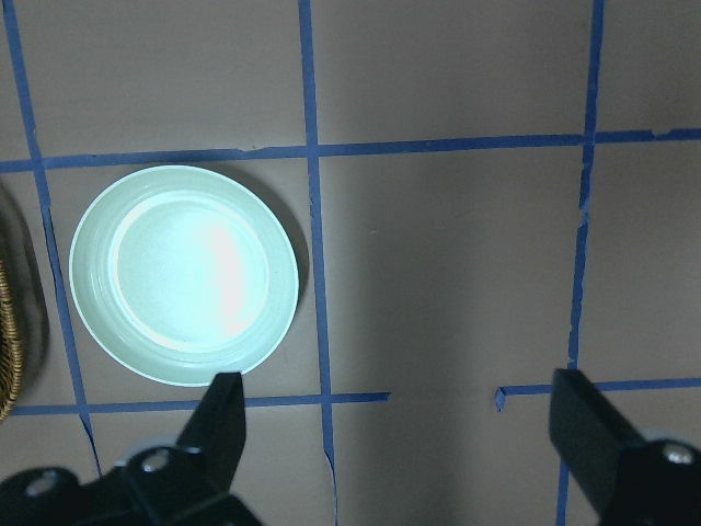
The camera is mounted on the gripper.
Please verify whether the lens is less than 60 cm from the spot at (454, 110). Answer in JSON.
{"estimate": true}
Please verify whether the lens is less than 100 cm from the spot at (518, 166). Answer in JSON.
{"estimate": true}
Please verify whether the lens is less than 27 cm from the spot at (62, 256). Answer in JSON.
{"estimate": false}
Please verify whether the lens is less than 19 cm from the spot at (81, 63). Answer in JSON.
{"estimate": false}
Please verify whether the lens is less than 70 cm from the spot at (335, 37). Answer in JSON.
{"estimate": true}
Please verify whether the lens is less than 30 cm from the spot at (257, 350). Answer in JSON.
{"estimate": false}
